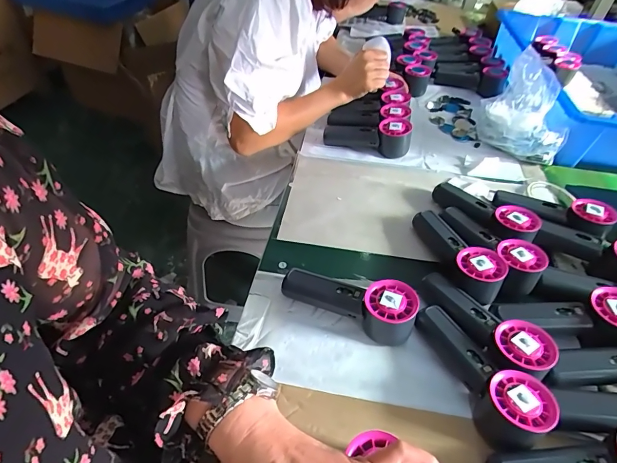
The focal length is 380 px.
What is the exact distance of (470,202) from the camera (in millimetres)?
573

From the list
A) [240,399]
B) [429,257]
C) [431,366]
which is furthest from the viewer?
[429,257]

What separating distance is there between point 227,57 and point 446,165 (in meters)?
0.42

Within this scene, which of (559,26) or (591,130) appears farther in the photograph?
(559,26)

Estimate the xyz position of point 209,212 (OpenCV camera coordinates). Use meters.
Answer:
(-0.224, -0.044, 0.865)

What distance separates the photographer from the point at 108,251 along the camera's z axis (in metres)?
0.30

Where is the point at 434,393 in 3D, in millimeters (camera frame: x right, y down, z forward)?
(133, 170, 403)

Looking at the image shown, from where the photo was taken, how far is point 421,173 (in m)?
0.67

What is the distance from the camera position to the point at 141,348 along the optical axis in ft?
0.94

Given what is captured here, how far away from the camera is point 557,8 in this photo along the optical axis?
1.26m

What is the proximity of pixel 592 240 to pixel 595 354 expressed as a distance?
0.18m

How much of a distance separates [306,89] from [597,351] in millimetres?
656

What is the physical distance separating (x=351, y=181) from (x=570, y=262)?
0.34 metres

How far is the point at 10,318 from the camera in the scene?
0.19 metres

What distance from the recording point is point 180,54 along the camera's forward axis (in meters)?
0.74

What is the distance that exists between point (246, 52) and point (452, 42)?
71.6cm

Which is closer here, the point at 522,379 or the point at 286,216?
the point at 522,379

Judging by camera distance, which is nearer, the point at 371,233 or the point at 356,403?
the point at 356,403

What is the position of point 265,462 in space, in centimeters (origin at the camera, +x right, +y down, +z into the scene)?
(-2.8, 14.8, 24.6)

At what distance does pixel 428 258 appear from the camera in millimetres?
532

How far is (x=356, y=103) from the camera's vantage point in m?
0.76

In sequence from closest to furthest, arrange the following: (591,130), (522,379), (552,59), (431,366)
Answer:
1. (522,379)
2. (431,366)
3. (591,130)
4. (552,59)

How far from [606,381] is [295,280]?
0.34 meters
